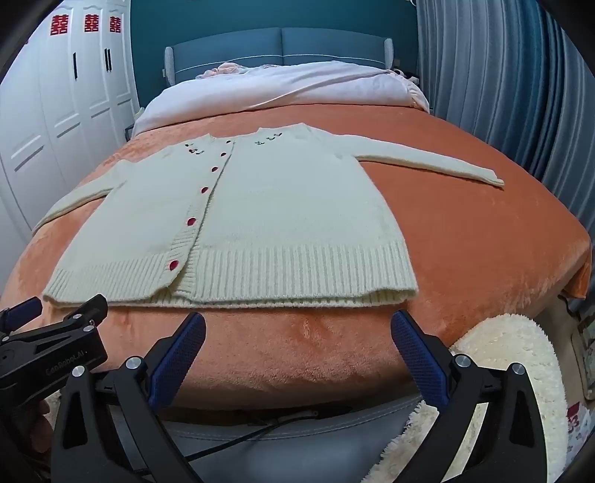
the surface at (x=257, y=424) further than 80 mm from cam
Answer: yes
Which has the larger depth value, the surface at (x=252, y=236) or the surface at (x=381, y=306)?
Answer: The surface at (x=252, y=236) sits farther back.
From the camera's point of view, is the surface at (x=469, y=230) or the surface at (x=452, y=369) farther away?
Answer: My answer is the surface at (x=469, y=230).
Please identify which of the surface at (x=149, y=150) and the surface at (x=160, y=114) is nearest the camera.
Answer: It's the surface at (x=149, y=150).
How far is the surface at (x=257, y=424) to the surface at (x=149, y=150)?
Answer: I'd say 796 mm.
The surface at (x=381, y=306) from the surface at (x=252, y=236), distance?
Answer: Somewhere around 153 mm.
